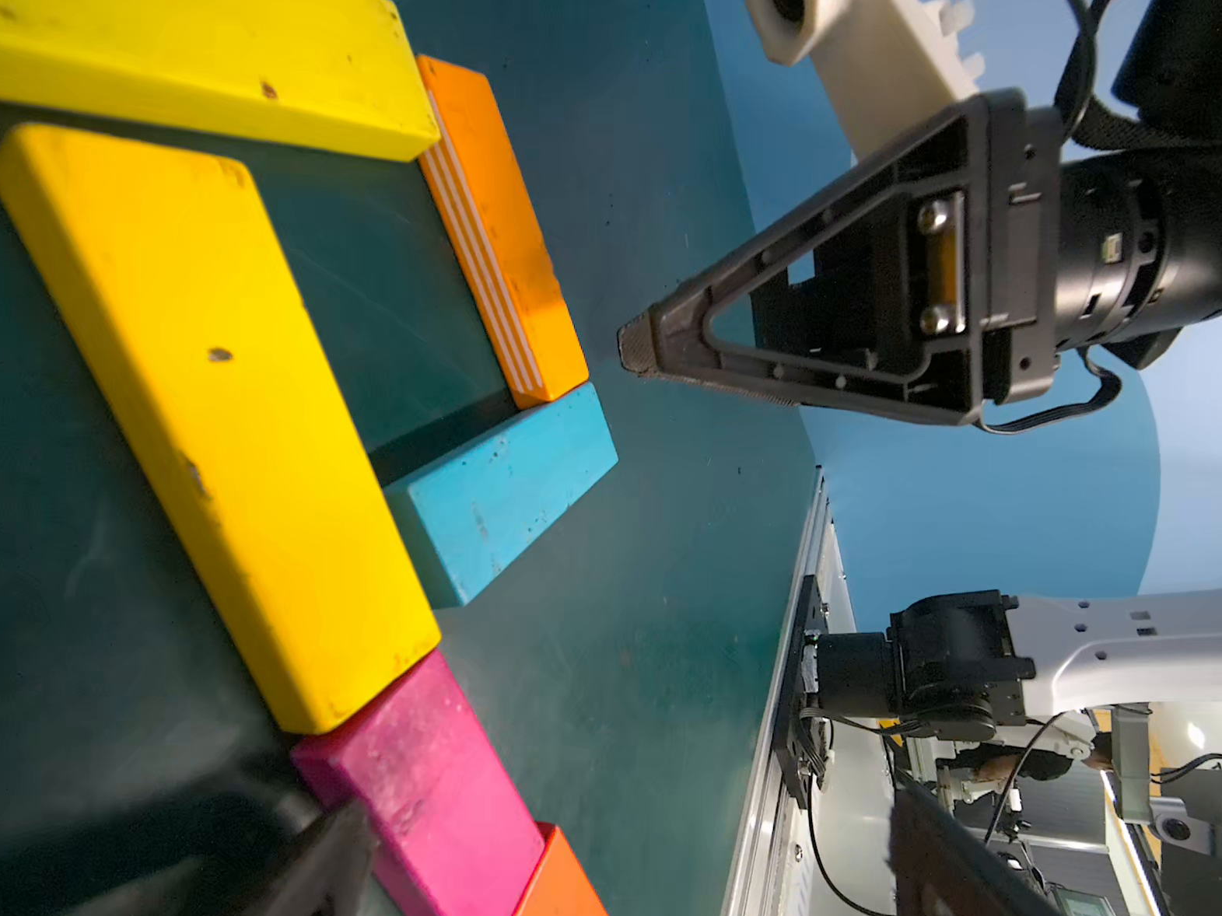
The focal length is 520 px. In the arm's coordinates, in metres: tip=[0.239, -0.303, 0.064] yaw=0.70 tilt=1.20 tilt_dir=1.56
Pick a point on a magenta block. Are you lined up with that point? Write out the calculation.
Magenta block: at (407, 755)
Where the gripper would land, going straight down: (475, 774)
Gap right in the picture ≈ -0.018 m
Gap up in the picture ≈ 0.006 m
Picture right, in the arm's axes = (cos(yaw), sin(yaw)) = (cos(0.70), sin(0.70)) = (0.765, 0.644)
Picture up, in the arm's axes = (-sin(yaw), cos(yaw)) = (-0.644, 0.765)
Move = gap right × picture right + gap up × picture up = -0.018 × (0.765, 0.644) + 0.006 × (-0.644, 0.765) = (-0.018, -0.007) m
Target = tip + move = (0.239, -0.303) + (-0.018, -0.007) = (0.221, -0.310) m
Length of the move = √((-0.018)² + (-0.007)²) = 0.019 m
Lined up (within 0.02 m)? 0.019 < 0.02, so yes
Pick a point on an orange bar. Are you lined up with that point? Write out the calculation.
Orange bar: at (470, 166)
Where the gripper would land, going straight down: (475, 774)
Gap right in the picture ≈ -0.022 m
Gap up in the picture ≈ 0.138 m
Picture right, in the arm's axes = (cos(yaw), sin(yaw)) = (cos(0.70), sin(0.70)) = (0.765, 0.644)
Picture up, in the arm's axes = (-sin(yaw), cos(yaw)) = (-0.644, 0.765)
Move = gap right × picture right + gap up × picture up = -0.022 × (0.765, 0.644) + 0.138 × (-0.644, 0.765) = (-0.106, 0.091) m
Target = tip + move = (0.239, -0.303) + (-0.106, 0.091) = (0.133, -0.212) m
Length of the move = √((-0.106)² + 0.091²) = 0.140 m
Lined up (within 0.02 m)? 0.140 ≥ 0.02, so no
